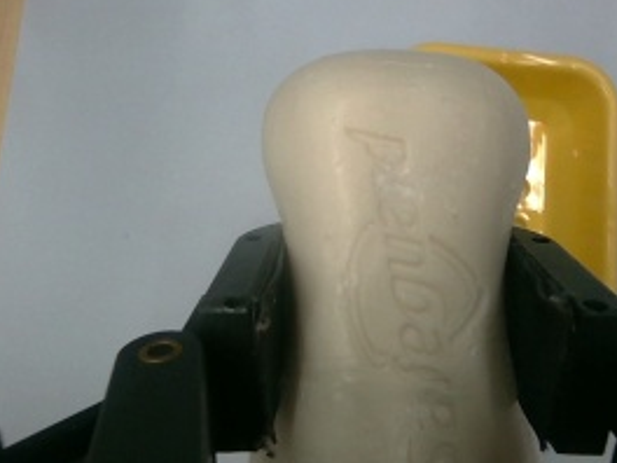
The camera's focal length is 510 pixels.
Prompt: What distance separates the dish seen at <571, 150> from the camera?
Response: The picture puts the dish seen at <571, 150> at a depth of 20 centimetres.

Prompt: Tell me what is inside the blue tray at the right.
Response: The tray is yellow, not blue; no contents are visible.

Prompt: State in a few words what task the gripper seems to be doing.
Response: Picking up or placing a bar of soap

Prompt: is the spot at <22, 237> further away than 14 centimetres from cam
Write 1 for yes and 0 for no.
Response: 1

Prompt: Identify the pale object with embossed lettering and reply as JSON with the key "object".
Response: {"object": "bar of soap"}

